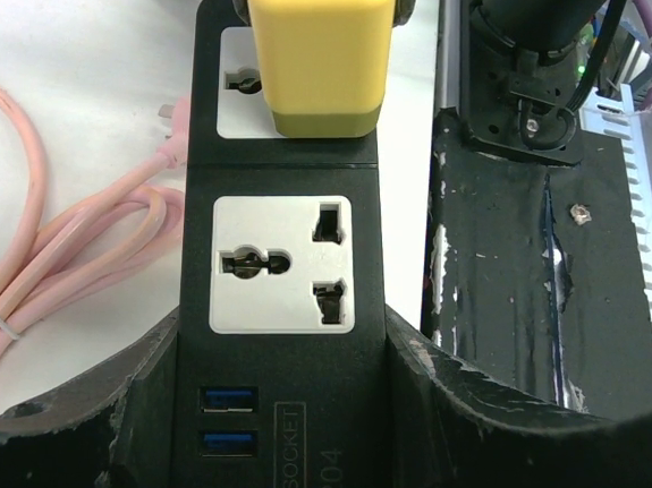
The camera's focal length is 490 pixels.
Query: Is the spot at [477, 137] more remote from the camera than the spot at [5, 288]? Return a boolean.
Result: true
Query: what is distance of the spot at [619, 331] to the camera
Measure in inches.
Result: roughly 9.7 in
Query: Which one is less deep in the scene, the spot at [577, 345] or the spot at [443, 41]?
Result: the spot at [577, 345]
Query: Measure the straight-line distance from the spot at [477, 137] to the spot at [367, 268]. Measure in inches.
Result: roughly 7.2 in
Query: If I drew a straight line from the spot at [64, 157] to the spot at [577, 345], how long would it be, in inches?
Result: roughly 10.1 in
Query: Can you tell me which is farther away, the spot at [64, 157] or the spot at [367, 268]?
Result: the spot at [64, 157]
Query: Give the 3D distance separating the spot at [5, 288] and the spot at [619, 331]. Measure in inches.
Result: roughly 10.8 in
